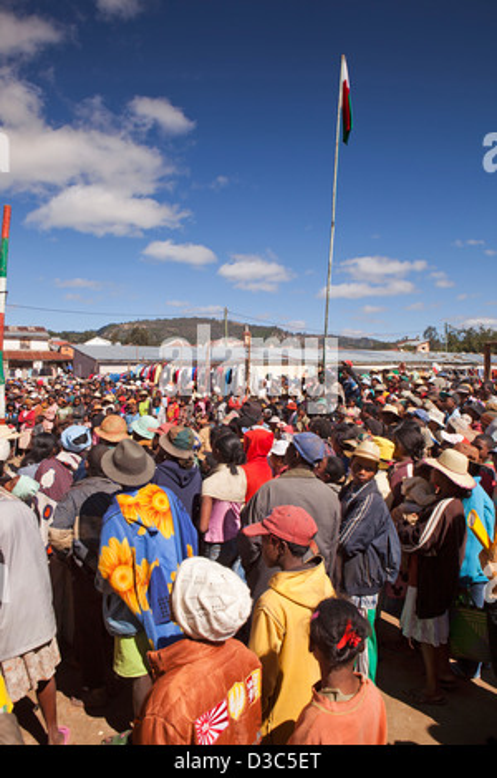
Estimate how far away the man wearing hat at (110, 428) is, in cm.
395.9
